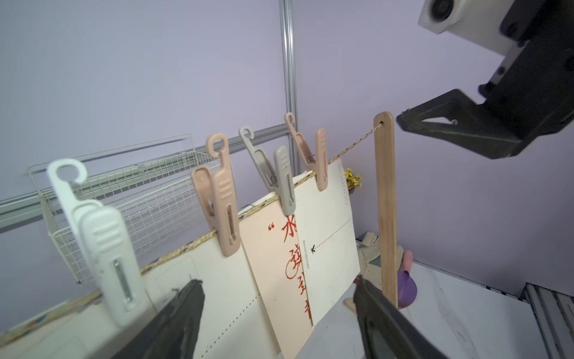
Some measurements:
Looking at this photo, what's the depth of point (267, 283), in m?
Somewhere near 0.163 m.
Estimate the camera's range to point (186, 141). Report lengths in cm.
Its depth is about 48.9 cm.
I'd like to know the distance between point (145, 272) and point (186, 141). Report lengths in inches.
Roughly 17.2 in.
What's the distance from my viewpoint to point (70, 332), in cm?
Close to 8.4 cm.
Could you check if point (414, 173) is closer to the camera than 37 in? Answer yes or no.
yes
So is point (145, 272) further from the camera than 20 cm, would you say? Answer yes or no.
no
